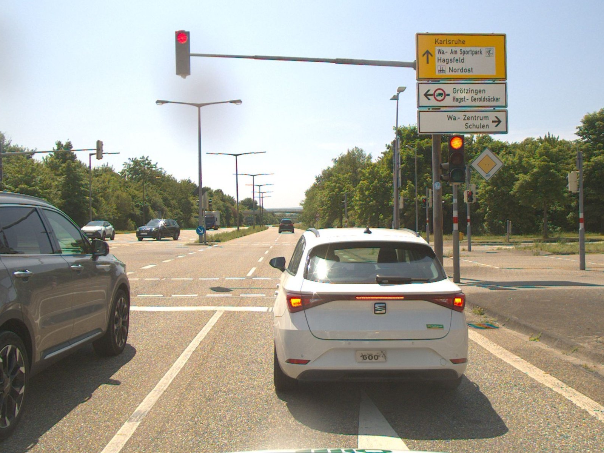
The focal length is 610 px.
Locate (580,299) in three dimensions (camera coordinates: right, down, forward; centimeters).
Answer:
(492, 124, 1072)

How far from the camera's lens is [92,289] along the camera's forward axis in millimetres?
5788

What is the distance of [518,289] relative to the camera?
41.3 feet

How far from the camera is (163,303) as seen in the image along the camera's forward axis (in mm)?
11434

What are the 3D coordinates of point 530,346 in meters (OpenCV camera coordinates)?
(2.78, 1.39, 7.36)

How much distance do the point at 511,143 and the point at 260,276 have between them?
56.1 metres

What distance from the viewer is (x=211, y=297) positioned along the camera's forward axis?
1237 cm

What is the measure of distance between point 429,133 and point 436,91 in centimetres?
113

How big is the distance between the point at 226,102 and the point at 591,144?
3538 centimetres

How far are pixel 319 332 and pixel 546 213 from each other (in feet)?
191

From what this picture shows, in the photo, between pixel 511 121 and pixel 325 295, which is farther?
pixel 511 121

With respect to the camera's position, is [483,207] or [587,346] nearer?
[587,346]

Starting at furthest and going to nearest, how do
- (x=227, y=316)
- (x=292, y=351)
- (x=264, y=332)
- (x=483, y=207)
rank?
(x=483, y=207)
(x=227, y=316)
(x=264, y=332)
(x=292, y=351)

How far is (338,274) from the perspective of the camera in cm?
491

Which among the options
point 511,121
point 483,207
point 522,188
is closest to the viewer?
point 511,121

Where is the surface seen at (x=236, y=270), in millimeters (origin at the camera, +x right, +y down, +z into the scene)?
(-2055, 1313, 19185)

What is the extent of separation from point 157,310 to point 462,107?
413 inches

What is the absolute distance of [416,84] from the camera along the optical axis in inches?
663

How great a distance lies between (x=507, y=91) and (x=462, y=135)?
3214 mm

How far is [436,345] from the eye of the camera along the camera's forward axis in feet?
15.6

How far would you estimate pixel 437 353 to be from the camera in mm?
4749

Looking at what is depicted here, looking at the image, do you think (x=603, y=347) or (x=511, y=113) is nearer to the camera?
(x=603, y=347)

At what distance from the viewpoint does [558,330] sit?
787 centimetres
